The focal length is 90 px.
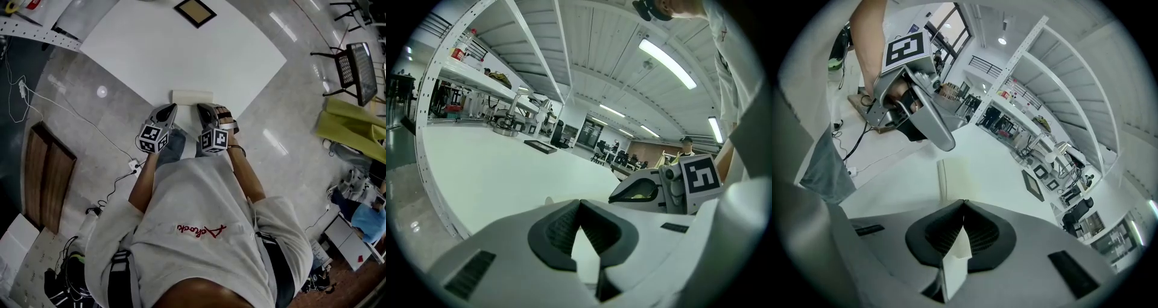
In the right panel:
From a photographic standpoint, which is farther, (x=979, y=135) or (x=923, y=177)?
(x=979, y=135)

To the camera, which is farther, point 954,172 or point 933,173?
point 954,172

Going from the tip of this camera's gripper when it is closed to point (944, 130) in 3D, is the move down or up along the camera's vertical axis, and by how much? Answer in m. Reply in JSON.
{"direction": "up", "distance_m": 0.085}

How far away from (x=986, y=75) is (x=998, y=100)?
6187mm

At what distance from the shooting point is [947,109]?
8.928ft

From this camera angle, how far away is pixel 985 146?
41.3 centimetres

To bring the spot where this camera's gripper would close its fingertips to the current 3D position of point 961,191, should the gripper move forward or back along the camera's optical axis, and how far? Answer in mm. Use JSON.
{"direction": "forward", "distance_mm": 44}

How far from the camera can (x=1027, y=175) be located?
16.06 inches

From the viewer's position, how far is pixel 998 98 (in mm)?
557

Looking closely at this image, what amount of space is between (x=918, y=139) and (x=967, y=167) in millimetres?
131

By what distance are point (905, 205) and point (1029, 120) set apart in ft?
2.578

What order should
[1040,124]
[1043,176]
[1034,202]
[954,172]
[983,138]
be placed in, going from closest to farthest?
[954,172] → [1034,202] → [983,138] → [1040,124] → [1043,176]

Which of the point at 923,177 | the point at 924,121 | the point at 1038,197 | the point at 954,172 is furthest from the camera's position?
the point at 1038,197

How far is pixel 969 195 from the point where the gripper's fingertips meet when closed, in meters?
0.054

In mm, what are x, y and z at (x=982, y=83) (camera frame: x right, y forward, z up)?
(1105, 4882, 4519)

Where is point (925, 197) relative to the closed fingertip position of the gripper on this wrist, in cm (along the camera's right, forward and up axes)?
(-4.9, 1.1, -1.0)

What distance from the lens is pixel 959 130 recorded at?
15.60 inches

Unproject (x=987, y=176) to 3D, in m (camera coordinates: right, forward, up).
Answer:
(0.064, 0.246, -0.063)

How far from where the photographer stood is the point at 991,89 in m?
0.539

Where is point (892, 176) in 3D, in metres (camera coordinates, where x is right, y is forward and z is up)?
(-0.106, 0.110, -0.033)

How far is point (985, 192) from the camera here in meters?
0.193

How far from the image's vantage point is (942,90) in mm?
4283

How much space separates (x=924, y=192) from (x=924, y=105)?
0.121 m

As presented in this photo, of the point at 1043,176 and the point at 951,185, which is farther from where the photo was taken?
the point at 1043,176

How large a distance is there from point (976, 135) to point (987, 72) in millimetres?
6539

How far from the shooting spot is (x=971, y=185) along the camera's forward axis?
0.600ft

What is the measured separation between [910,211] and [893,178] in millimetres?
53
